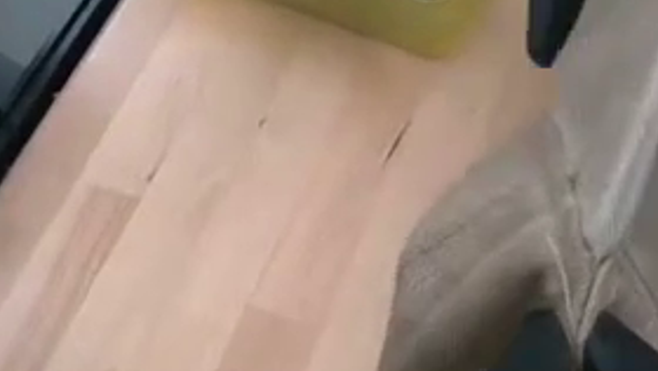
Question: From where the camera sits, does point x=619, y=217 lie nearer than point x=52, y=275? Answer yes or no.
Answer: yes

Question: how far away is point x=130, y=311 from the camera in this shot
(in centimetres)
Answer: 47.0

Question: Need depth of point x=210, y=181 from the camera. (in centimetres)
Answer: 50.1

